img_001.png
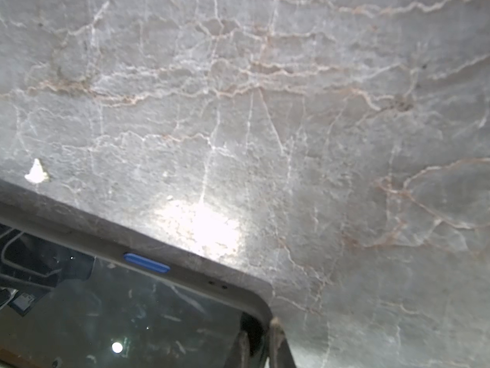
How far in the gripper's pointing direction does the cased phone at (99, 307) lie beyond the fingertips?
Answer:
13 mm
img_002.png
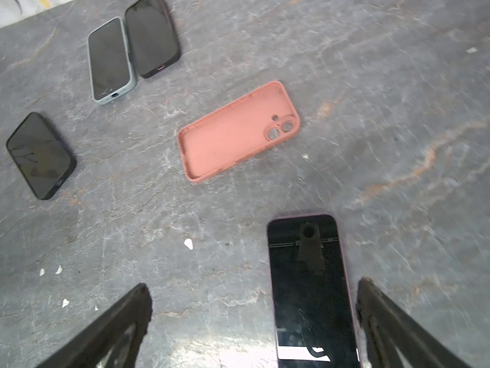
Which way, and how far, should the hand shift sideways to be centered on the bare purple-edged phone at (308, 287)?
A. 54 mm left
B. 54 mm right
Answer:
B
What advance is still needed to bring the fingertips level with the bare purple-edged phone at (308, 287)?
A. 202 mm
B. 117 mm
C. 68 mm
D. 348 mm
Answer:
C
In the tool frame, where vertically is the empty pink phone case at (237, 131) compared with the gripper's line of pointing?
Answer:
18 mm up
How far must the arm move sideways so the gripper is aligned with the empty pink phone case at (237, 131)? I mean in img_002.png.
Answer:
15 mm left
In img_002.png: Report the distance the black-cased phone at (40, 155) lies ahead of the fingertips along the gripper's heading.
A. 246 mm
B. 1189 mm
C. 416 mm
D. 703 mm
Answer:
A
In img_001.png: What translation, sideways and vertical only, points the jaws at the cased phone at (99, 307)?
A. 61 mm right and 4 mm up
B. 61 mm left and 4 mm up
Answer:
B
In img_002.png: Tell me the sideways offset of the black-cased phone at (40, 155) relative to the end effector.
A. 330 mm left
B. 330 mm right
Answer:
A
